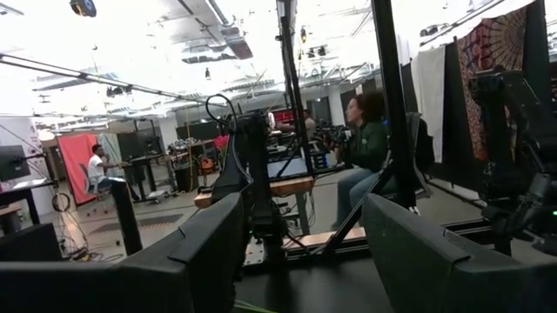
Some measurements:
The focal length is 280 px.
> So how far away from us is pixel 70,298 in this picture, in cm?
3 cm
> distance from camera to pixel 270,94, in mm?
5318 mm
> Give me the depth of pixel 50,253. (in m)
3.04 m
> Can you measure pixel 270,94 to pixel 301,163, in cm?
333 cm
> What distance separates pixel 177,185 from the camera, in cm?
560 cm
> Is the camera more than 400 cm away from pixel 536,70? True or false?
false
